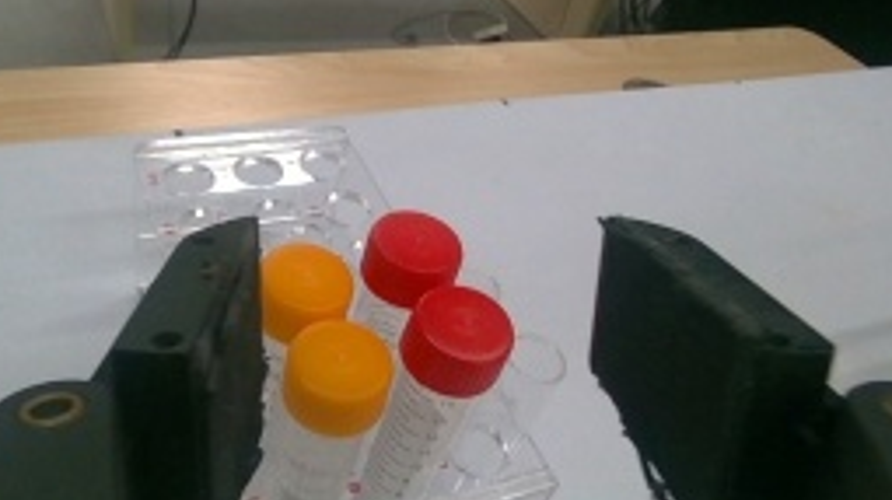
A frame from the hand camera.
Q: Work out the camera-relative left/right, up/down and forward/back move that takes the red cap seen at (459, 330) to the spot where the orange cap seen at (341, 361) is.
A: 2.3 centimetres to the left, 0.6 centimetres down and 0.4 centimetres back
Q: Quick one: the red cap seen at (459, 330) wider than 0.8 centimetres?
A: yes
